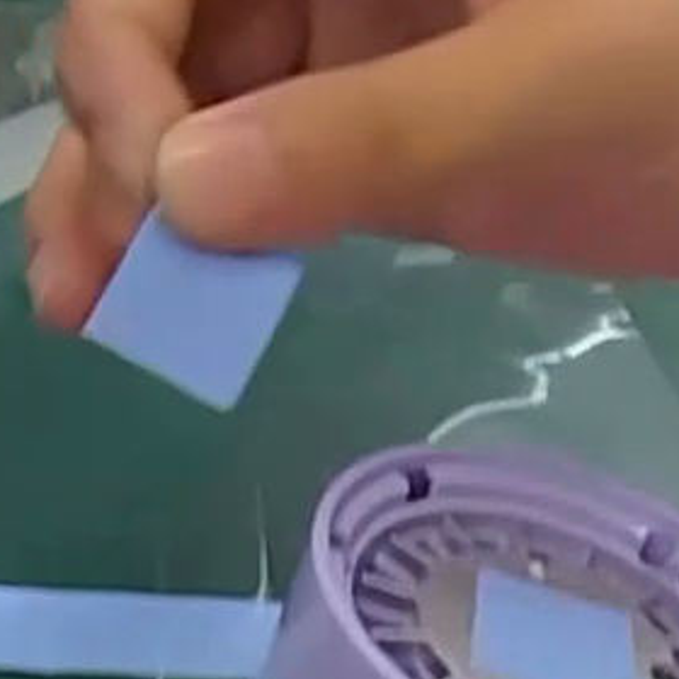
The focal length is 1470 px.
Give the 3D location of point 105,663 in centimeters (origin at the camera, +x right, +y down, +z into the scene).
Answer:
(-4.0, 5.5, 25.0)

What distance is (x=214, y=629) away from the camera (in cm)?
25.9

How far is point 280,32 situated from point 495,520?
0.073 m

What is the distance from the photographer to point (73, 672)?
247 millimetres

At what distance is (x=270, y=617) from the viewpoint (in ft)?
0.860

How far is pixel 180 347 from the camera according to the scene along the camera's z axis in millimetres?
174

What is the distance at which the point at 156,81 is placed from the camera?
0.178 meters

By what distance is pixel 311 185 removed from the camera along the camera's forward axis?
0.569 feet

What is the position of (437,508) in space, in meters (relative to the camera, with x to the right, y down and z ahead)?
(0.013, 0.023, 0.203)

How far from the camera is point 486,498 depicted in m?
0.206

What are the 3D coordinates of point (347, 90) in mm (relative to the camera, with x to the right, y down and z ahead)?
(1, -30, 175)

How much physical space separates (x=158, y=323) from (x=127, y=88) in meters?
0.029

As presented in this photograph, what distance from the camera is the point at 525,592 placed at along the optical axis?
0.193 metres

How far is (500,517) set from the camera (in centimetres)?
20.7
